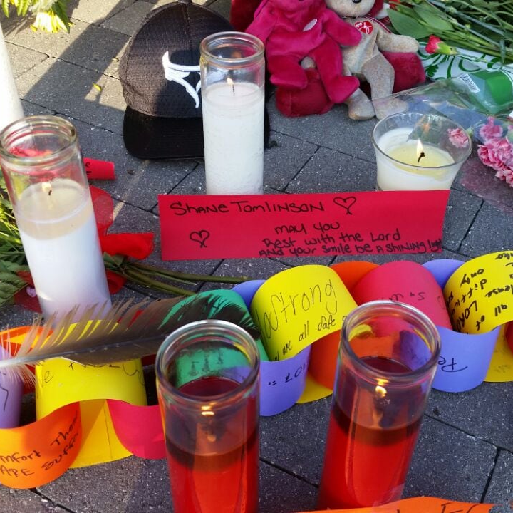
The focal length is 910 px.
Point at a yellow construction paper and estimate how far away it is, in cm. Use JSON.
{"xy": [499, 292], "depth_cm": 76.2}
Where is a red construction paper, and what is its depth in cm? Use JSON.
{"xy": [301, 226], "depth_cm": 92.5}
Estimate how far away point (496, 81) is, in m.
1.159
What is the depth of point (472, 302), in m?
0.776
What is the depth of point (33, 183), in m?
0.719
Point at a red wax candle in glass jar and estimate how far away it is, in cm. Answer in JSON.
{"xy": [376, 403], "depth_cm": 59.0}
